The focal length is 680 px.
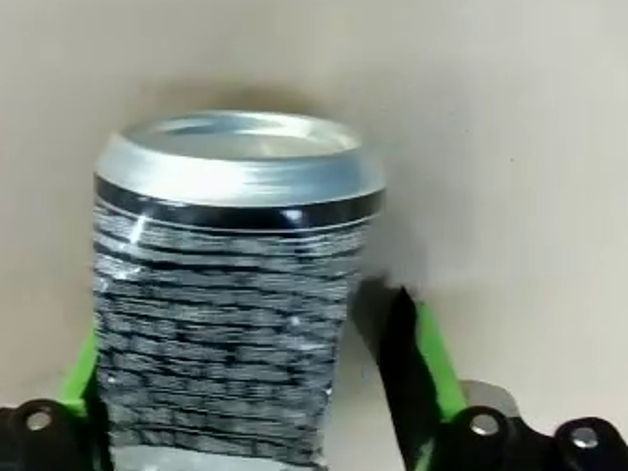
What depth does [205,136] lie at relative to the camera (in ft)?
0.358

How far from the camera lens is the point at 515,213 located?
6.06 inches

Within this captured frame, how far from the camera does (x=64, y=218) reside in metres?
0.144

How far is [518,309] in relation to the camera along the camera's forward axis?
0.162 metres

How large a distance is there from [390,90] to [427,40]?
0.044ft

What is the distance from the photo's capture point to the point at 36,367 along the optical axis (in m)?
0.155

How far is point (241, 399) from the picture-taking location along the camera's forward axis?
0.113 metres

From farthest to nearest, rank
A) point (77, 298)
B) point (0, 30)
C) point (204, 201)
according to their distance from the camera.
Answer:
point (77, 298)
point (0, 30)
point (204, 201)

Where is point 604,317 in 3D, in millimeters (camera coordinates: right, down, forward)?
(76, 22, 166)

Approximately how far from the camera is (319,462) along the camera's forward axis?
0.122 metres

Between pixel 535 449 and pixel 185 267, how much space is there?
65mm

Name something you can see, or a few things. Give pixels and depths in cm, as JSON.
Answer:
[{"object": "black can", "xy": [235, 289], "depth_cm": 10.5}]

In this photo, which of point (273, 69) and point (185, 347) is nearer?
point (185, 347)

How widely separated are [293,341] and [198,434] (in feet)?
0.083

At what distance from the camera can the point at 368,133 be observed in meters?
0.145

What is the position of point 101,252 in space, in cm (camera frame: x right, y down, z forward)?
(-3.4, 0.3, 10.6)

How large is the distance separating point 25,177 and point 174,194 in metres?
0.061

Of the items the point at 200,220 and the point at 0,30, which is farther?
the point at 0,30
